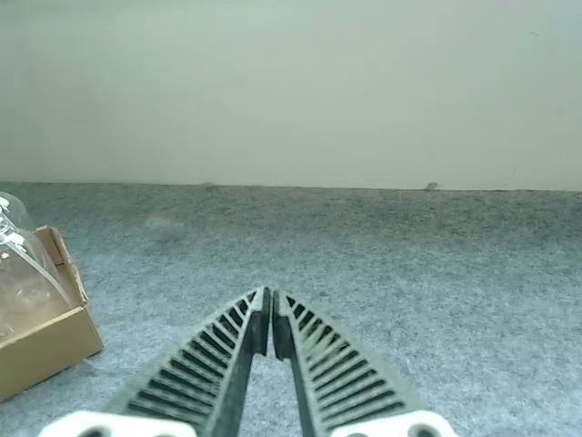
Query: What's the depth to the spot at 91,18?
Result: 45.0 cm
Query: What's the depth to the spot at 551,265?
Result: 32.3 cm
Query: What's the depth to the spot at 455,109?
Result: 40.5 cm
Query: What's the depth to the spot at 563,333?
Result: 26.5 cm
Query: What's the depth to the spot at 305,33?
Result: 40.3 cm
Query: What's the depth to the spot at 243,309?
Result: 12.2 cm
Query: Estimate the true distance between the spot at 551,265 and the spot at 305,33.
Result: 30.2 cm
